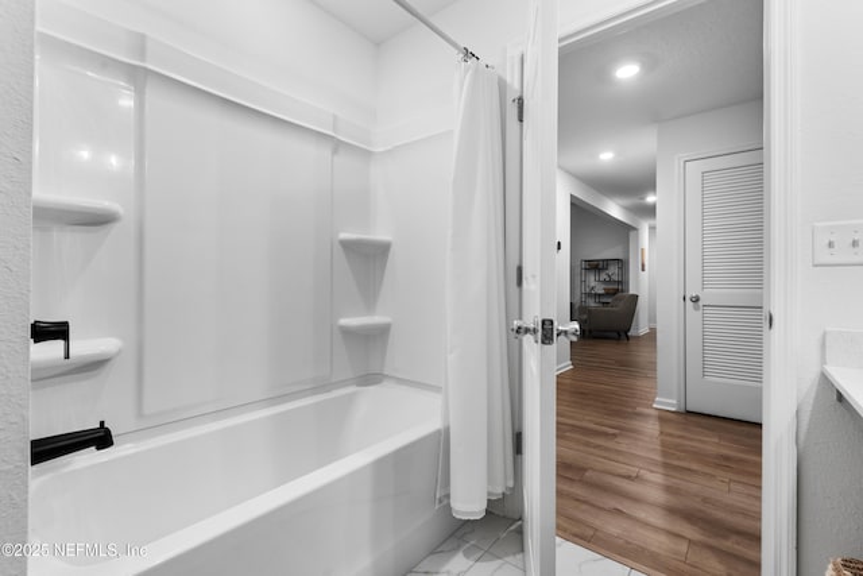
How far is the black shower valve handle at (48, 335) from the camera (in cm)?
70.8
